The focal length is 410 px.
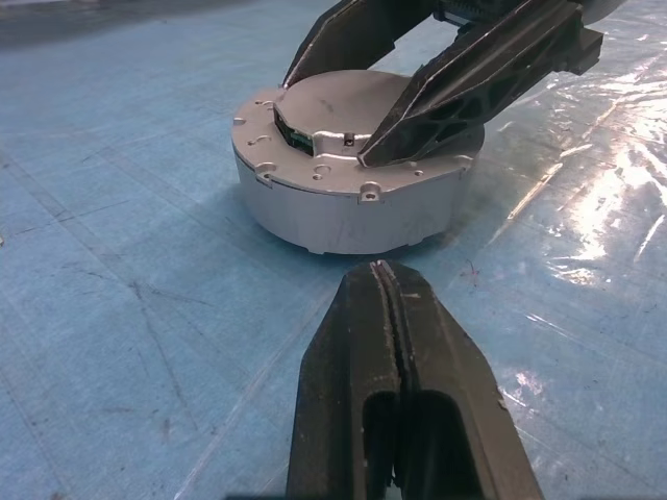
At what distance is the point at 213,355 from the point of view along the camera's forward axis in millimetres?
117

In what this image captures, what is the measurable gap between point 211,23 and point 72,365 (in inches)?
16.37

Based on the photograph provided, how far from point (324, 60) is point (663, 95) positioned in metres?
0.256

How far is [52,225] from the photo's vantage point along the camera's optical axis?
0.166 metres

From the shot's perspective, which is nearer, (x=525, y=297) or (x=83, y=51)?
(x=525, y=297)

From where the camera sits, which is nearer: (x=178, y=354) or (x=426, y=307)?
(x=426, y=307)

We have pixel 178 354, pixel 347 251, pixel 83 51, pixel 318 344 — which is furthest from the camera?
pixel 83 51

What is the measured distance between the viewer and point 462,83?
118 mm

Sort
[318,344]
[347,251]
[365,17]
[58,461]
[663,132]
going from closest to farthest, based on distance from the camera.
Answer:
[318,344] → [58,461] → [347,251] → [365,17] → [663,132]

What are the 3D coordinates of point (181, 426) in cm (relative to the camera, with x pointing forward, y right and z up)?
(10.1, -3.8, -4.3)

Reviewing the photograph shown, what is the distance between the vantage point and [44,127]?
0.239m

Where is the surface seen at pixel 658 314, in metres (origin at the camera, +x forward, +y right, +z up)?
(0.131, 0.105, -0.020)

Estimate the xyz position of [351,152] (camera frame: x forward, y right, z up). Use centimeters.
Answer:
(13.6, 0.6, 3.3)

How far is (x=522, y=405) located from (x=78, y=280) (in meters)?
0.146

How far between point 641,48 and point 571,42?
1.108 ft

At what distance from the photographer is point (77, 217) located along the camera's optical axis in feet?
0.559

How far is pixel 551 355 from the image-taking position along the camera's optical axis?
119 millimetres

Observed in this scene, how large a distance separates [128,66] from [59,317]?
0.270 meters

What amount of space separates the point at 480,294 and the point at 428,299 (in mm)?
68

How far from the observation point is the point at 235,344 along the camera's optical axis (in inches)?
4.73

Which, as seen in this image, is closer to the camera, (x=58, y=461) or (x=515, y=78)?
(x=58, y=461)

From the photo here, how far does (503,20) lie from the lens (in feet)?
0.388

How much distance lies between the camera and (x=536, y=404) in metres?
0.107
